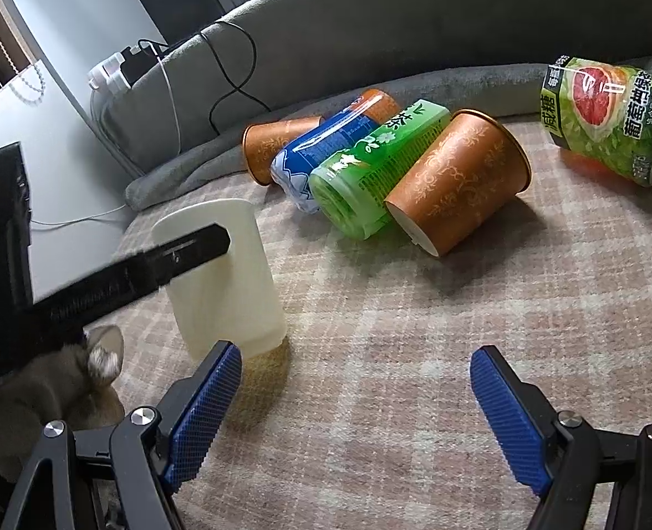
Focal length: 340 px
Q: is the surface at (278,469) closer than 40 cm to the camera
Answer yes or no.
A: yes
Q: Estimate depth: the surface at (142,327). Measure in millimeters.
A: ~330 mm
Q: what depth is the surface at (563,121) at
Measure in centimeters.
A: ~18.2 cm
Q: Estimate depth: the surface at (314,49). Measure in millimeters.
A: ~325 mm
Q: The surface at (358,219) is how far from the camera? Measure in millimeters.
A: ~228 mm
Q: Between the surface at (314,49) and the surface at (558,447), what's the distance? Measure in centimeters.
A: ~39.4 cm
